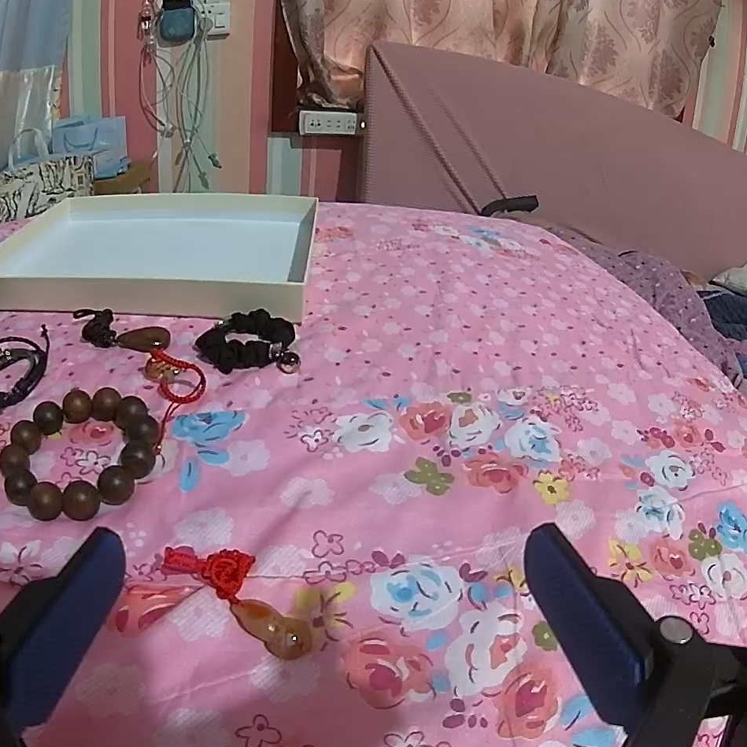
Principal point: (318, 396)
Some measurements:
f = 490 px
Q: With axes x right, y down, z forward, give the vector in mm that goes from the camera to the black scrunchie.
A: [-55, -32, 344]
